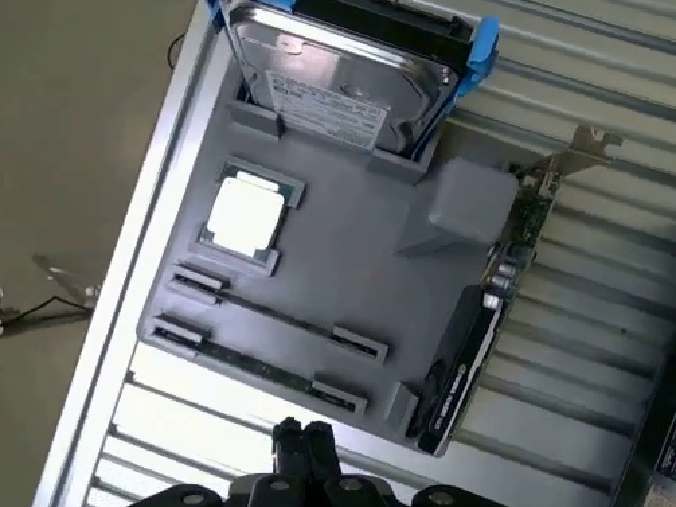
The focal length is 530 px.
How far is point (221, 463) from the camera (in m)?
0.36
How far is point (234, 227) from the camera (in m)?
0.34
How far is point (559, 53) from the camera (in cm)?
33.5
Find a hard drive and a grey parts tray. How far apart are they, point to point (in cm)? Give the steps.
Hard drive: pixel (356, 69), depth ≈ 21.7 cm
Grey parts tray: pixel (325, 311), depth ≈ 34.7 cm
Offset in the image plane ≈ 10.3 cm
Depth offset = 34.7 - 21.7 = 13.0 cm
Total distance = √(offset in the image plane² + depth offset²) = √(10.3² + 13.0²) = 16.6 cm
